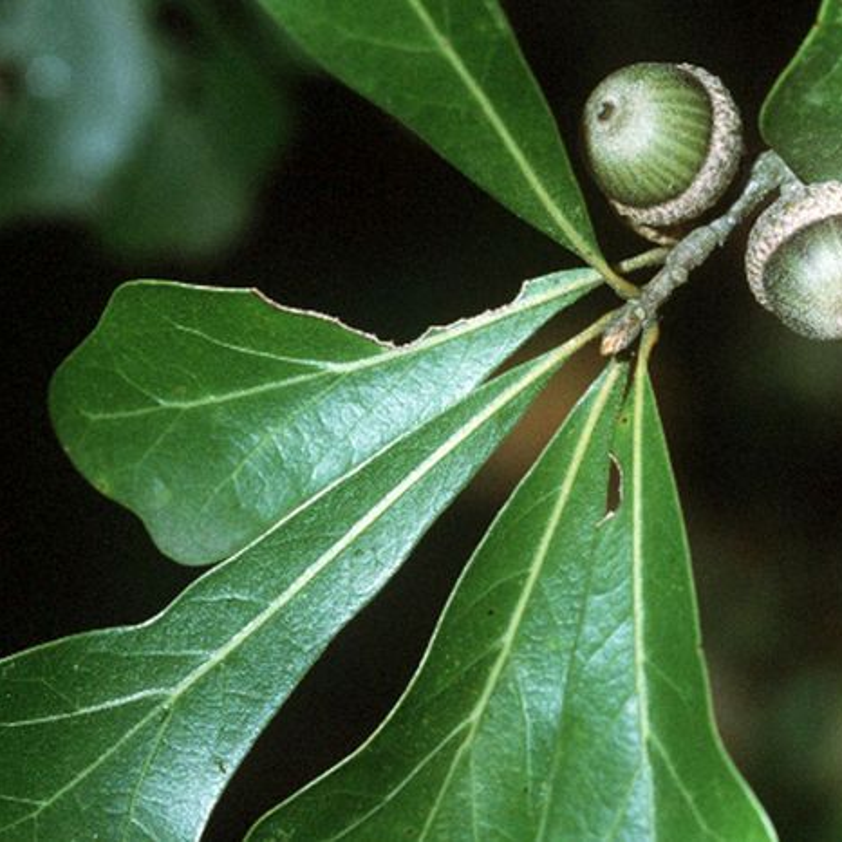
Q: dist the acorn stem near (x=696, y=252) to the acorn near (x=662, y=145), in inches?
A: 0.4 in
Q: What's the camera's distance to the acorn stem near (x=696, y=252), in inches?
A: 7.4 in
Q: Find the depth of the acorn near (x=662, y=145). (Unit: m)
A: 0.189 m
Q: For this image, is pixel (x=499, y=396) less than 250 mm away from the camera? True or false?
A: true
